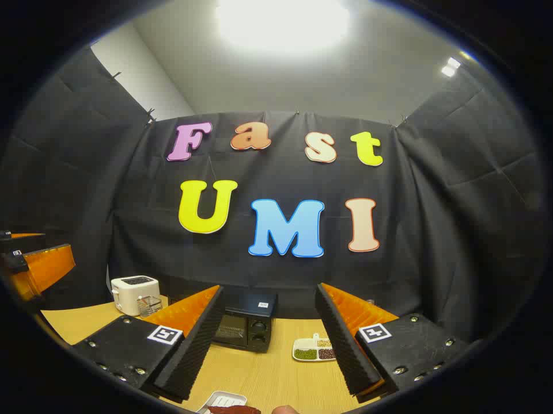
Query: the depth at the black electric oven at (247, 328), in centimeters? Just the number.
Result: 39.8
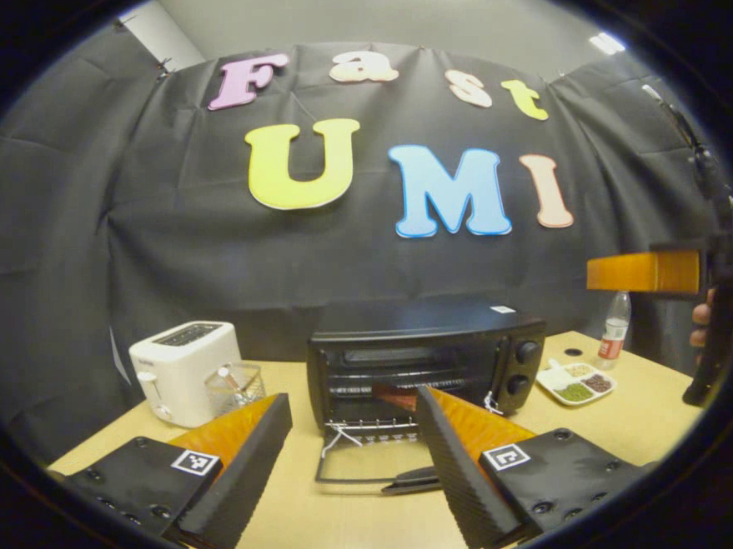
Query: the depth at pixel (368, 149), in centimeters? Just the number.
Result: 71.7
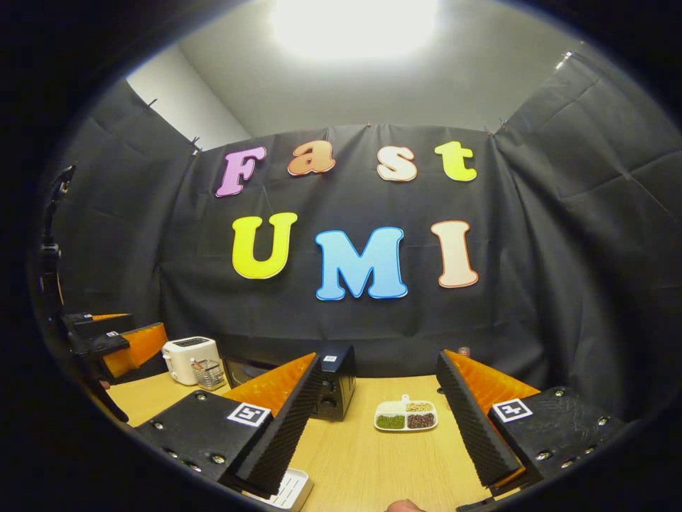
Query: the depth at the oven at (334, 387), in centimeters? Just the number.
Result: 42.9
